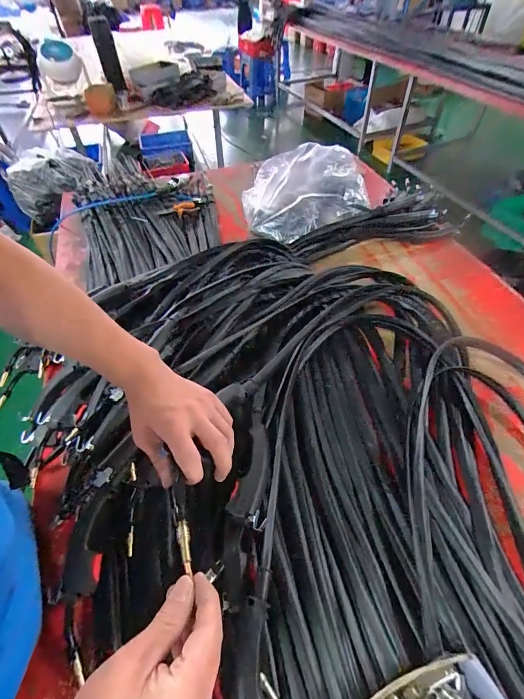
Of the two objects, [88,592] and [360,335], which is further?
[360,335]

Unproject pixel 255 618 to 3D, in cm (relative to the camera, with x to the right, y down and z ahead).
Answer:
(-0.8, 34.3, 43.7)

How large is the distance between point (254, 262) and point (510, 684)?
869mm

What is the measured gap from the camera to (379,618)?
490mm

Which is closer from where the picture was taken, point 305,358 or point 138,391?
point 138,391

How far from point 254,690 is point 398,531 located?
298 mm

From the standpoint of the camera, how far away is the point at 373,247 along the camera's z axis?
108.3 centimetres

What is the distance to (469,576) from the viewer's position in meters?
0.505

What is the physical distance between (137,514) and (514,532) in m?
0.616

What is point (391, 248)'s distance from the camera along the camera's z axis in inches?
42.42

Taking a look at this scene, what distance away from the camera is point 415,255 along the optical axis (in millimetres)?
1061

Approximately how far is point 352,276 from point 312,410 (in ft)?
1.331

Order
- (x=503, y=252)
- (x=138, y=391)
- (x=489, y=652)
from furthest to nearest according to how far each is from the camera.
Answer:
(x=503, y=252)
(x=489, y=652)
(x=138, y=391)

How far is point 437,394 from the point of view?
2.279 feet

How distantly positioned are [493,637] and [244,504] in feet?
1.243

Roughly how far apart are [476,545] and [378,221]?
88.7 centimetres

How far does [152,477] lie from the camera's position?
0.576 meters

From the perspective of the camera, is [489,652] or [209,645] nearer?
[209,645]

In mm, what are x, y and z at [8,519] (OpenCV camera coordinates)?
(-305, 205, 411)

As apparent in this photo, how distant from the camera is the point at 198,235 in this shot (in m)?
1.109

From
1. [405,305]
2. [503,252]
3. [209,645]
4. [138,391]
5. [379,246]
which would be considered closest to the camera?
[209,645]

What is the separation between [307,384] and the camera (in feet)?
2.344

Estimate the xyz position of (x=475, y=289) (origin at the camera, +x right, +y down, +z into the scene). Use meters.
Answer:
(0.589, -0.164, 0.942)
